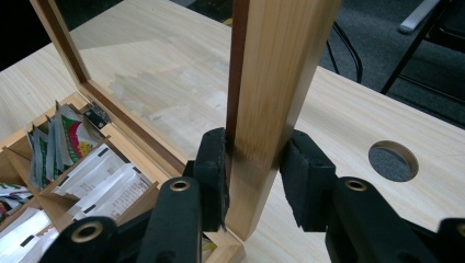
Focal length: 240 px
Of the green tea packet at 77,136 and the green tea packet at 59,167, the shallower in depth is the green tea packet at 59,167.
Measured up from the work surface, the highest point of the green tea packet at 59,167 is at 0.082 m.
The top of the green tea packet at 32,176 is 0.084 m above the work surface.
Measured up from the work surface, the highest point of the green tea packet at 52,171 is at 0.083 m.
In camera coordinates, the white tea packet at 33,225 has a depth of 0.189 m.
